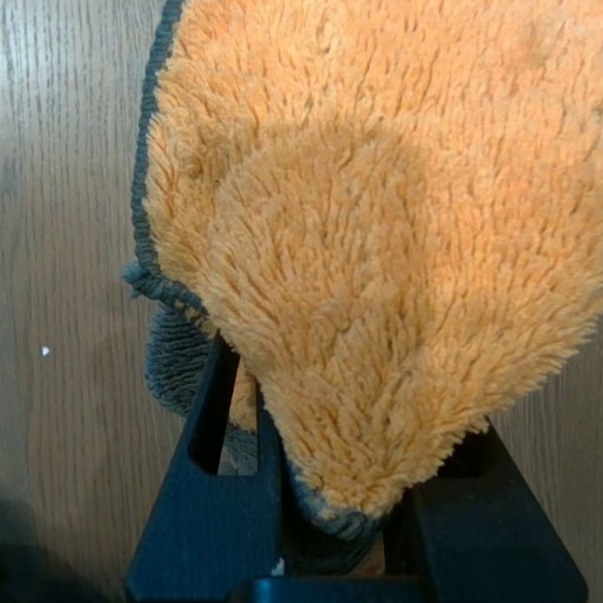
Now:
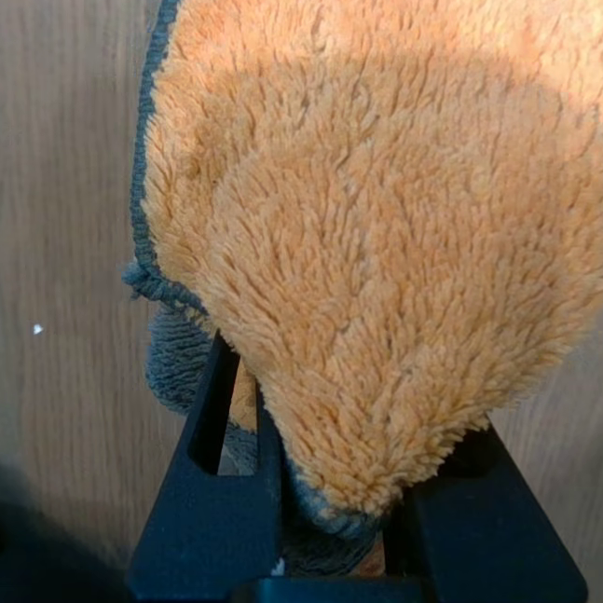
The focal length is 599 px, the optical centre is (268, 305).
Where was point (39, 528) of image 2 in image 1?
[44, 570]
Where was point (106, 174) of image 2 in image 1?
[102, 209]
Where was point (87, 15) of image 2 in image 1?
[86, 95]
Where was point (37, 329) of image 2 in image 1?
[45, 351]
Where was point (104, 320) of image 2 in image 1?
[104, 334]
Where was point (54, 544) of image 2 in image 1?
[59, 587]
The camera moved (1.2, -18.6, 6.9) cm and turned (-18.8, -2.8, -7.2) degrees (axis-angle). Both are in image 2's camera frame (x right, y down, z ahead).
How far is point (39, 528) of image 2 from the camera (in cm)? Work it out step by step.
Same point in image 1: (44, 570)
Lens distortion: small
With the camera's turn undone = (44, 570) rotated by (18.8, 2.8, 7.2) degrees = (76, 331)
Parallax in y = 331 − 528 = -197 px
Pixels from centre = 331 − 305 = 26 px
Depth = (focal length × move down − pixels from centre × move ahead) / parallax = (599 × (-18.6) − 26 × 6.9) / (-197) = (-11141.4 − 179.4) / (-197) = -11320.8 / (-197) = 57.5 cm
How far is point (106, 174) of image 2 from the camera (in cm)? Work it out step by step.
Same point in image 1: (102, 209)
Lens distortion: small
With the camera's turn undone = (102, 209) rotated by (18.8, 2.8, 7.2) degrees = (143, -31)
Parallax in y = -31 − 174 = -205 px
Pixels from centre = -31 − 305 = -336 px
Depth = (focal length × move down − pixels from centre × move ahead) / parallax = (599 × (-18.6) − (-336) × 6.9) / (-205) = (-11141.4 − (-2318.4)) / (-205) = -8823 / (-205) = 43.0 cm
